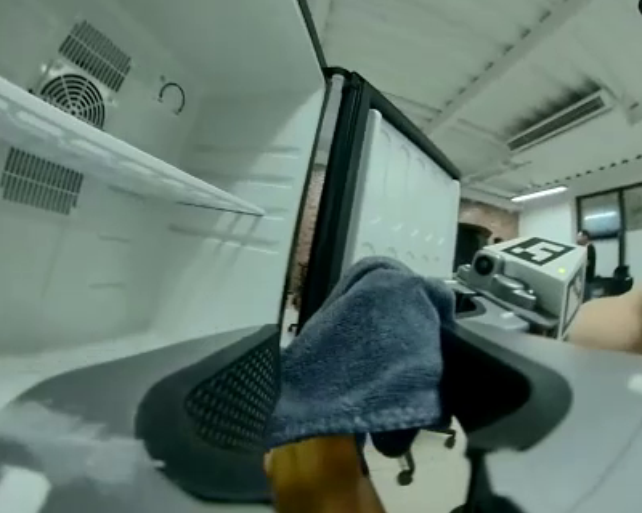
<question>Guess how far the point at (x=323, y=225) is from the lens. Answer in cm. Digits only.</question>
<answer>28.6</answer>
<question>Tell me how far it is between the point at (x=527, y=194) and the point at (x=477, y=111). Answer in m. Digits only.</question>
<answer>2.355</answer>
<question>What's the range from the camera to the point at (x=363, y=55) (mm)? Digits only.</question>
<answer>1830</answer>
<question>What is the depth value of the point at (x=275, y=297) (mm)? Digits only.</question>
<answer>292</answer>
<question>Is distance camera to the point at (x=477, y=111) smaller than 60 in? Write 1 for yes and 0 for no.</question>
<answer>0</answer>
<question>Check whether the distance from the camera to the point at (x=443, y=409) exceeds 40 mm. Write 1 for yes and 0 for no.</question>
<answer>1</answer>
